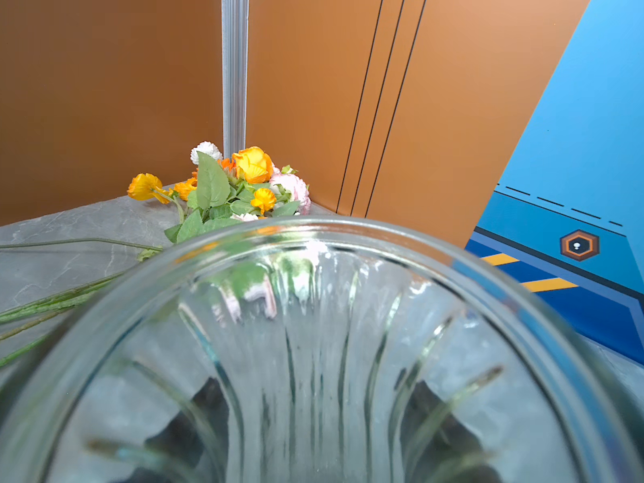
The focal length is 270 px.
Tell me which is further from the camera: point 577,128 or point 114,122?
point 114,122

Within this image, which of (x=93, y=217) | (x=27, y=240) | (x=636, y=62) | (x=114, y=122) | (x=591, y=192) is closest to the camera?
(x=636, y=62)

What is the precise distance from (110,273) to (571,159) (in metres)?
0.668

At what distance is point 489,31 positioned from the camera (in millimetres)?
399

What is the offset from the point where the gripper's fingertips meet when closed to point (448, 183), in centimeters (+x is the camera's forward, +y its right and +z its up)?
(40.7, 23.4, 14.9)

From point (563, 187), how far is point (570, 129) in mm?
78

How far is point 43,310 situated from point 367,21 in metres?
0.614

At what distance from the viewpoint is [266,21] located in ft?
1.908

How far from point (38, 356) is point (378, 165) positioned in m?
0.565

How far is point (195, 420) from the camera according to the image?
0.073 m

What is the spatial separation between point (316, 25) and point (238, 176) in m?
0.328

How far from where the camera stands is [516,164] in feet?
1.443

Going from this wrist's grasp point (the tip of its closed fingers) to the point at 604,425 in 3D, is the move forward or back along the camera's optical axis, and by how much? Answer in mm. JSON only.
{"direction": "back", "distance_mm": 45}

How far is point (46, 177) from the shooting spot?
0.458m

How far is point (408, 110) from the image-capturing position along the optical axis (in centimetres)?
49.5

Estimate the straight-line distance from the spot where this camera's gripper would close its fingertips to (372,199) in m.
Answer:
0.531

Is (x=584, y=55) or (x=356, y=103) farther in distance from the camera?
(x=356, y=103)

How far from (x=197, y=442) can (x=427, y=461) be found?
67 mm

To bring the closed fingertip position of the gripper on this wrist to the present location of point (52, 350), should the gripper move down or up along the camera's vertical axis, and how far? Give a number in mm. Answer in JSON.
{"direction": "up", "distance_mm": 28}

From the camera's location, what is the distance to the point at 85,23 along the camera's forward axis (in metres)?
0.420

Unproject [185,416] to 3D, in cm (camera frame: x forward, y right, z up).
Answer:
(6.1, -3.1, -3.6)

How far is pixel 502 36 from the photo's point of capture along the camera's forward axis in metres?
0.394

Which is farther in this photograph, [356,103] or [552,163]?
[356,103]

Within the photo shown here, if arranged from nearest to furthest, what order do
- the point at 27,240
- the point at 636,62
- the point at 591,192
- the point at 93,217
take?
the point at 636,62, the point at 27,240, the point at 591,192, the point at 93,217

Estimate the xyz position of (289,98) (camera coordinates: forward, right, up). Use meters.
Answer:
(0.619, -0.077, 0.309)

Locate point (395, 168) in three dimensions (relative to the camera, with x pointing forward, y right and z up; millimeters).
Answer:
(547, 146, 138)

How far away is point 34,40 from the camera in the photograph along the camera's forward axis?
383 mm
